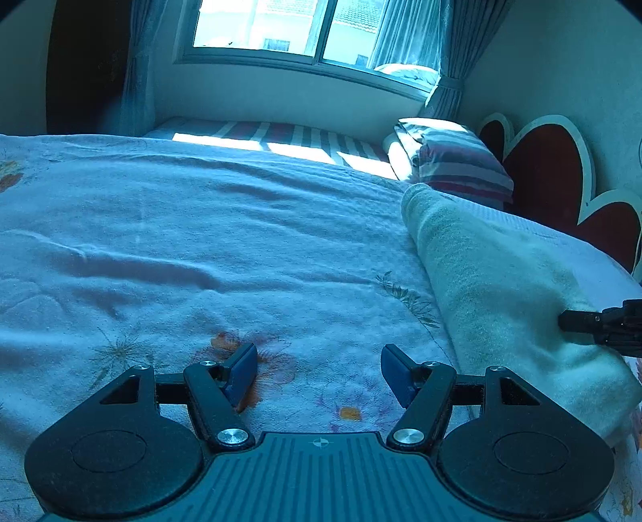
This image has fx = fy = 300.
Question: Along the viewing direction, how far away is the floral bedspread located at (201, 240)? Answer in cm. Use a full sentence.
Answer: In camera coordinates, the floral bedspread located at (201, 240) has a depth of 21.8 cm.

Question: distance from camera to the point at (231, 274)? Answer in cm. Use a full sentence.
Answer: In camera coordinates, the point at (231, 274) has a depth of 19.8 cm.

Question: Not the pixel distance, the real one: how far is the point at (153, 334) from the floral bedspread located at (201, 240)? Answer in cm. Use a full sentence.
Answer: The actual distance between the point at (153, 334) and the floral bedspread located at (201, 240) is close to 9.3 cm.

Question: If you measured from the camera, how much farther would the point at (500, 139) be than the point at (153, 334)? Answer in cm. Use a full sentence.
Answer: The distance from the camera to the point at (500, 139) minus the distance to the point at (153, 334) comes out to 126.7 cm.

Question: which of the point at (308, 147) and the point at (292, 252) does the camera see from farther away
Use a full sentence.
Answer: Between the point at (308, 147) and the point at (292, 252), the greater distance from the camera belongs to the point at (308, 147).

Question: need distance the point at (500, 139) to the point at (447, 223)
Answer in cm. Use a full sentence.
Answer: The distance separating the point at (500, 139) and the point at (447, 223) is roughly 172.6 cm.

Question: Give me the depth of the point at (221, 433). Answer in cm. Use a full sentence.
Answer: Relative to the camera, the point at (221, 433) sits at a depth of 6.4 cm.

